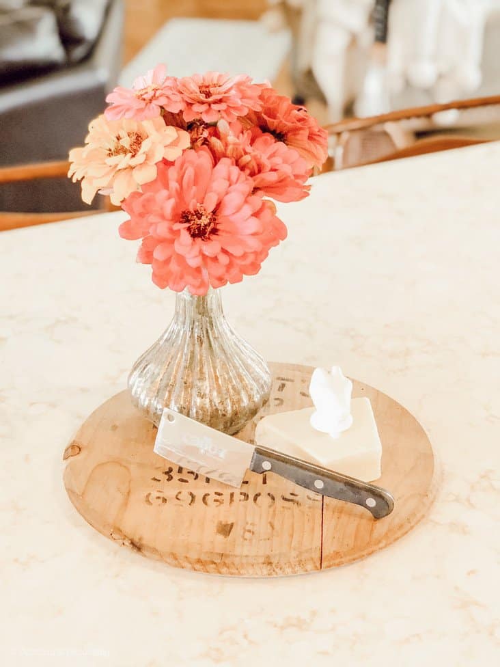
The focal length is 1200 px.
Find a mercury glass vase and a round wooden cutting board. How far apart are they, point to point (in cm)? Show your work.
Mercury glass vase: pixel (201, 368), depth ~ 84.7 cm
Round wooden cutting board: pixel (246, 511), depth ~ 81.9 cm
Offset in the image plane ~ 10.2 cm
Depth offset = 84.7 - 81.9 = 2.8 cm
Straight-line distance = sqrt(offset in the image plane**2 + depth offset**2) = sqrt(10.2**2 + 2.8**2) = 10.6 cm
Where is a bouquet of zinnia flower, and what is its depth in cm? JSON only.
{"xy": [199, 171], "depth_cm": 74.3}
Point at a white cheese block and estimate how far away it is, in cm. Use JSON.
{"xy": [325, 447], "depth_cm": 83.0}
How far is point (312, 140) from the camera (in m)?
0.80
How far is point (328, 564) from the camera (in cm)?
78.4
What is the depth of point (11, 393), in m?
0.96
